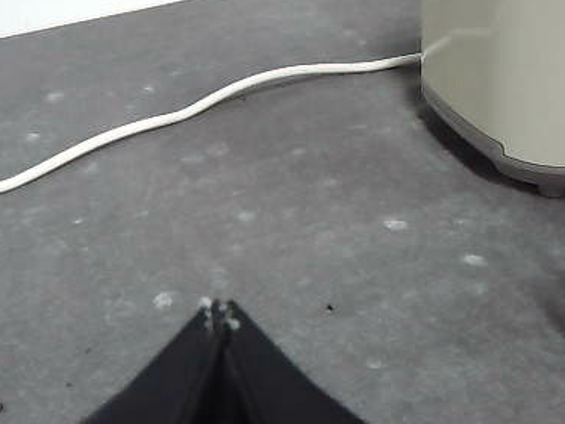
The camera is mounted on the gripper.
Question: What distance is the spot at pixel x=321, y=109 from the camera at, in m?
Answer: about 0.478 m

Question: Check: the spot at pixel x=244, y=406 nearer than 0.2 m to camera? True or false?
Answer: true

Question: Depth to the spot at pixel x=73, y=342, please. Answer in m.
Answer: about 0.308 m

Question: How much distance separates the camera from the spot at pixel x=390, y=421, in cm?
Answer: about 26.1 cm

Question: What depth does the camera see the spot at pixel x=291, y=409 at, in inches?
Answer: about 3.6 in

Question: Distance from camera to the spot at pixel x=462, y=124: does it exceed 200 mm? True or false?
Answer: true

